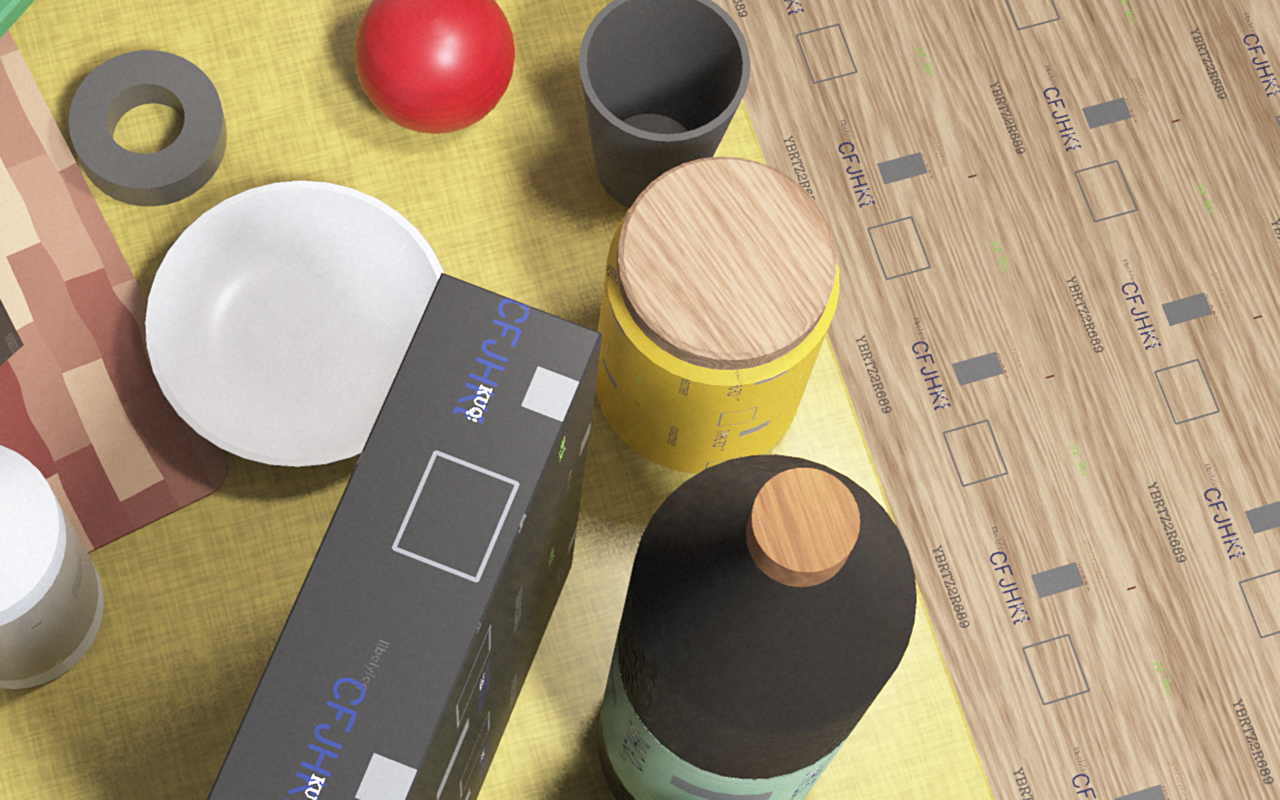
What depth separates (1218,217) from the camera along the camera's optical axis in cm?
210.7

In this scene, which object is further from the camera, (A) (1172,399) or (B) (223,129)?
(A) (1172,399)

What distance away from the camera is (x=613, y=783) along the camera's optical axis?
950 mm

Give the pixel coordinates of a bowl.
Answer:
(288, 319)

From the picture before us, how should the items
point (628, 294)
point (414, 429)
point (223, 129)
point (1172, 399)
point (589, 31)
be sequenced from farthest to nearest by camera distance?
point (1172, 399) → point (223, 129) → point (589, 31) → point (628, 294) → point (414, 429)

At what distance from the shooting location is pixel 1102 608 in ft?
6.525

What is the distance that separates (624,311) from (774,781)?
0.186m

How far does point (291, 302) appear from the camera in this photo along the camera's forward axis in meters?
1.019

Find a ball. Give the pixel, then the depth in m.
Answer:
(434, 61), 0.997 m

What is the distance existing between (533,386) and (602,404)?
0.889ft

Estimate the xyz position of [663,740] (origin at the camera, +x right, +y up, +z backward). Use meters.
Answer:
(0.008, -0.111, -0.810)

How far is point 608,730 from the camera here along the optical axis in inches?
35.76

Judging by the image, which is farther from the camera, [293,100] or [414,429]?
[293,100]

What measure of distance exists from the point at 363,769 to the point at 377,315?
0.353 meters

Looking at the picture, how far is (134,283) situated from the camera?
102.1 cm

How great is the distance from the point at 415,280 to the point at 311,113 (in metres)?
0.097

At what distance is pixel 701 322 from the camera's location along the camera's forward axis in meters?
0.889

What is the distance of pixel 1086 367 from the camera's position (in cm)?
205.5

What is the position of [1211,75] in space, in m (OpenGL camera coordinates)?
(0.496, 0.282, -2.151)
